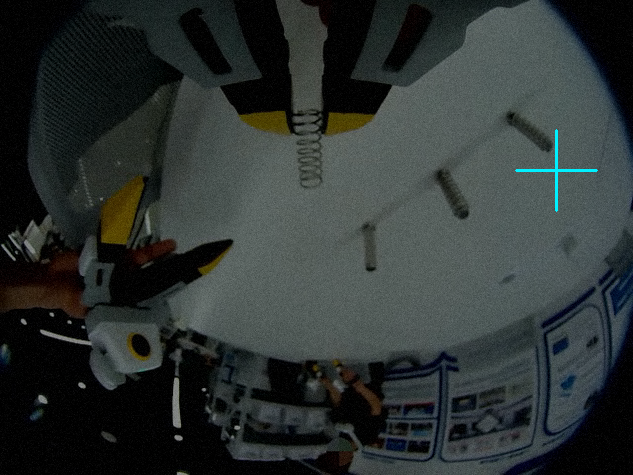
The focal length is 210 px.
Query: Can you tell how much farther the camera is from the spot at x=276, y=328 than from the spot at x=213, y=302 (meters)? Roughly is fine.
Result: Approx. 0.1 m.
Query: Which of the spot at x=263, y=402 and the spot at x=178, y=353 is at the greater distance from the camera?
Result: The spot at x=178, y=353.
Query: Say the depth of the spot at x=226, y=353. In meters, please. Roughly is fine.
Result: Approx. 2.7 m.
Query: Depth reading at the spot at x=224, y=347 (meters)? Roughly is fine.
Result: Approx. 2.8 m.
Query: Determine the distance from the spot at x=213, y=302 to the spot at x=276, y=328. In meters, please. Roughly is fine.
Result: Approx. 0.2 m.
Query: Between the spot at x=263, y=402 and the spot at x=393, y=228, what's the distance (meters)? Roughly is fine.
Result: Approx. 2.3 m.
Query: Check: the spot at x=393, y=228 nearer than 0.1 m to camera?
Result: No.
